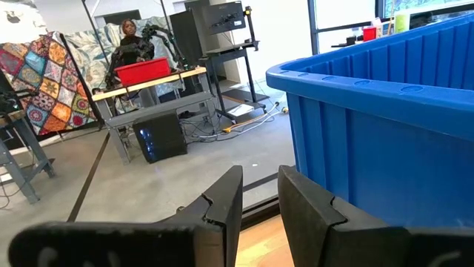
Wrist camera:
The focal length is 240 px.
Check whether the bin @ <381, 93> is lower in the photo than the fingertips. no
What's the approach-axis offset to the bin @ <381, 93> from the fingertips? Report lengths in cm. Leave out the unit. 2.6
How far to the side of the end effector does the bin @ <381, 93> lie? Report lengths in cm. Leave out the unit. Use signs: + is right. 6.2
